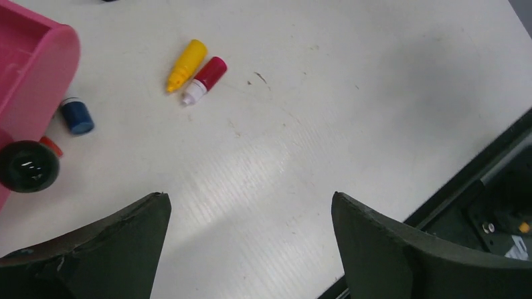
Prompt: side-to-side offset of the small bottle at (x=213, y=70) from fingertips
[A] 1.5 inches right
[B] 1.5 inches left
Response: B

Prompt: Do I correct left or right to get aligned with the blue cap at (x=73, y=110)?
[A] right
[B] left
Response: B

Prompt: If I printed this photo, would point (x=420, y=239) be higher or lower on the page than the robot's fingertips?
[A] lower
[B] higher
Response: A

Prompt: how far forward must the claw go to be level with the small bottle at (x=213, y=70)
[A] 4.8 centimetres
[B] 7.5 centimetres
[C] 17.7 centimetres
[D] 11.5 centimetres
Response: C

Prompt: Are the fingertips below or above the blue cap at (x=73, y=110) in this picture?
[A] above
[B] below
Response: B

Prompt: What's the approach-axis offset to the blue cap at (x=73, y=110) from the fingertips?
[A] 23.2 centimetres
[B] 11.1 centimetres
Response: B

